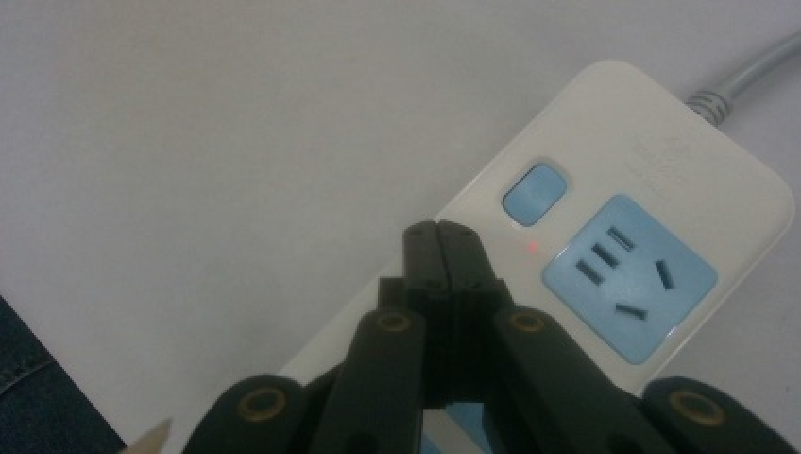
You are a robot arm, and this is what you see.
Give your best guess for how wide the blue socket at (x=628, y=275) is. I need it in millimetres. roughly 34 millimetres
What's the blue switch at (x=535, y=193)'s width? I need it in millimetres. roughly 12 millimetres
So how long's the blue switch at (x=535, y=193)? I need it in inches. roughly 0.7 inches
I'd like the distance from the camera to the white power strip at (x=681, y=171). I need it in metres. roughly 0.114 metres
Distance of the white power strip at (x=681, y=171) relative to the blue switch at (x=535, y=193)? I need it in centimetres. roughly 4.1 centimetres
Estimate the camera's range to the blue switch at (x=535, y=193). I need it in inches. roughly 4.6 inches
